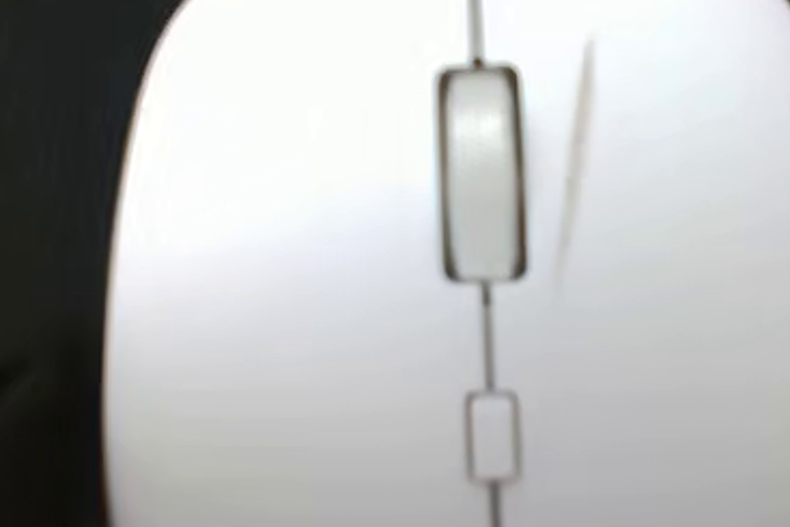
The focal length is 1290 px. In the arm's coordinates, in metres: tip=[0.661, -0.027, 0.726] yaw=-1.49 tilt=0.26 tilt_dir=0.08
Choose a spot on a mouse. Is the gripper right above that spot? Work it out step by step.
Mouse: at (489, 244)
Where the gripper would land: (492, 414)
Gap right in the picture ≈ -0.001 m
Gap up in the picture ≈ 0.022 m
Picture right, in the arm's axes = (cos(yaw), sin(yaw)) = (cos(-1.49), sin(-1.49)) = (0.081, -0.997)
Picture up, in the arm's axes = (-sin(yaw), cos(yaw)) = (0.997, 0.081)
Move = gap right · picture right + gap up · picture up = -0.001 · (0.081, -0.997) + 0.022 · (0.997, 0.081) = (0.022, 0.003) m
Goal = tip + move = (0.661, -0.027) + (0.022, 0.003) = (0.683, -0.024) m
Length of the move = √(0.022² + 0.003²) = 0.022 m
Lined up (within 0.02 m)? 0.022 ≥ 0.02, so no
